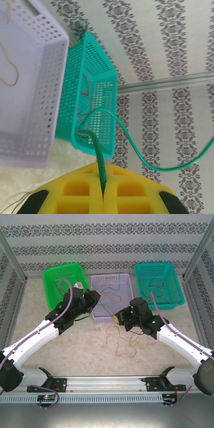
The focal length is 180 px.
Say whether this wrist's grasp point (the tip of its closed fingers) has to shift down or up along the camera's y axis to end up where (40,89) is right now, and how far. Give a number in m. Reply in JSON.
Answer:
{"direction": "up", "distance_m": 0.079}

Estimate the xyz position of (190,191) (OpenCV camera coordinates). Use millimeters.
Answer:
(290, 294, 609)

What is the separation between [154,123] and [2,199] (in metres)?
0.60

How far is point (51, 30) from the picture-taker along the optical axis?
0.44m

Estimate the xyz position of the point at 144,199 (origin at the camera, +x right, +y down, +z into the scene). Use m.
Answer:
(0.013, 0.032, 0.060)

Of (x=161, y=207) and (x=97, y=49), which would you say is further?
(x=97, y=49)

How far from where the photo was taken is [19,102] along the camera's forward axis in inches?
15.53

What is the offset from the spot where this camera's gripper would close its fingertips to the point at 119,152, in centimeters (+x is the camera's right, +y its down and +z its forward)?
(5.7, 16.2, 67.2)

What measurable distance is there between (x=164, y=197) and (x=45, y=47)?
497 mm

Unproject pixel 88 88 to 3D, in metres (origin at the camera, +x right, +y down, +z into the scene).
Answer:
(-0.075, -0.073, 0.694)

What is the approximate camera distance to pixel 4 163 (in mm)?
264

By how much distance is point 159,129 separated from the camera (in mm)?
738

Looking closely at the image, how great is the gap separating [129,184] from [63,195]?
0.03m

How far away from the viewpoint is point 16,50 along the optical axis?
40.0 cm

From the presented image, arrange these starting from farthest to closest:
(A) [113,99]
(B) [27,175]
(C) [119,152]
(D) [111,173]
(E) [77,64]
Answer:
(C) [119,152] > (A) [113,99] > (E) [77,64] > (B) [27,175] > (D) [111,173]

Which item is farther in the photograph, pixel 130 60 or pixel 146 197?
pixel 130 60

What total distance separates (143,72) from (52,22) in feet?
1.48

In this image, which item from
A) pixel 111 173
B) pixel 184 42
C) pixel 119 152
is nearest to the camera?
pixel 111 173

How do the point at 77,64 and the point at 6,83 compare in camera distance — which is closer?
the point at 6,83

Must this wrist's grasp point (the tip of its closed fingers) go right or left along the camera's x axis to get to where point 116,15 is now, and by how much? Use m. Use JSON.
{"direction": "right", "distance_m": 0.030}

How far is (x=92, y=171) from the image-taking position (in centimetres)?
8.2

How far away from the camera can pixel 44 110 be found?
403 mm

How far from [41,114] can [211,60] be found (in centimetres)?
62.8

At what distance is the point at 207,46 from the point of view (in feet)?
1.96

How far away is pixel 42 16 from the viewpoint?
1.303 ft

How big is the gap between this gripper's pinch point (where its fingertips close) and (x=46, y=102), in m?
0.35

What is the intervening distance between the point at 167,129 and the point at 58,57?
0.51 metres
